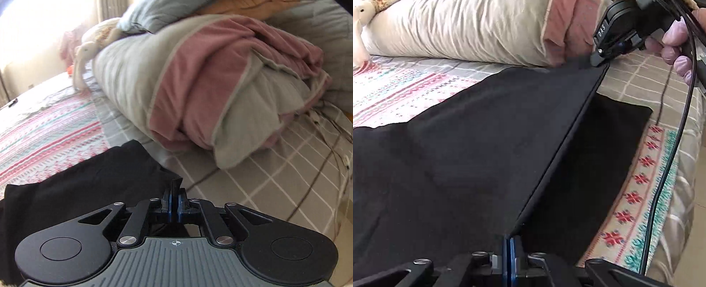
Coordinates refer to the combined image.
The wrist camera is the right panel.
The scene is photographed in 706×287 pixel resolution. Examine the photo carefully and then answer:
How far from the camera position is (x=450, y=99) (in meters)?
0.377

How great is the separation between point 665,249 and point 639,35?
22.6 cm

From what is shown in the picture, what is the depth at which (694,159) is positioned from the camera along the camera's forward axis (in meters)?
0.267

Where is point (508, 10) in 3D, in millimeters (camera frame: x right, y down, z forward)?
(-31, -233, 420)

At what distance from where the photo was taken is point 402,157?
0.835 feet

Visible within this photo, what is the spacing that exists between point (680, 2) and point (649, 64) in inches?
16.67

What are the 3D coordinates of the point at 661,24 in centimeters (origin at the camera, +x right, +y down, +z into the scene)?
(13.8, -12.8, 23.5)

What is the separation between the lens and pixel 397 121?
346 millimetres

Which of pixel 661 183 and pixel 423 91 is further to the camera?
pixel 423 91

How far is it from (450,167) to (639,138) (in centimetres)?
21.3

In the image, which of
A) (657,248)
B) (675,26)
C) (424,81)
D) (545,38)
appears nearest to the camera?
(657,248)

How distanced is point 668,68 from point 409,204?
612 mm

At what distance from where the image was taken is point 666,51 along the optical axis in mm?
241

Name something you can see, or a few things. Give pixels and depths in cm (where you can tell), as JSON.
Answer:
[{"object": "black cable", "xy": [670, 161]}, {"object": "stuffed rabbit", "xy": [359, 22], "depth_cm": 59.3}, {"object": "pants", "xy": [587, 169], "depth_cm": 24.7}]

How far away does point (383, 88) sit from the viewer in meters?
0.471

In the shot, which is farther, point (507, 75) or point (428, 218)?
point (507, 75)

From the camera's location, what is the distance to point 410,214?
0.632 ft

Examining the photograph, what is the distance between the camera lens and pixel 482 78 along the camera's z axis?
1.556 feet
